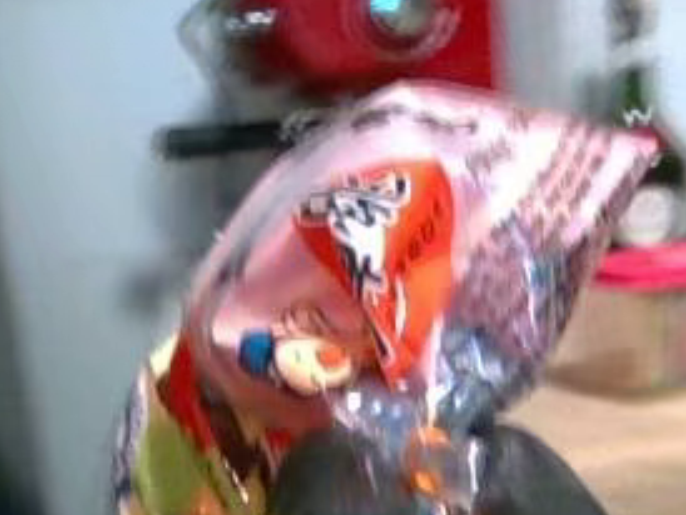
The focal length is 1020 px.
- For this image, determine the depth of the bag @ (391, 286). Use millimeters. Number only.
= 93
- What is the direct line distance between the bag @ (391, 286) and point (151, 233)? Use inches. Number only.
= 32.2
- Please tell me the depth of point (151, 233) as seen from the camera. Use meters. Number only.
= 0.893
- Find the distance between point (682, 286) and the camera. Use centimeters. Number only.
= 46.6
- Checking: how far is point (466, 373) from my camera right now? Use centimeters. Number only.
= 9.3
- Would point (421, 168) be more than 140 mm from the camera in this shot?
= No.
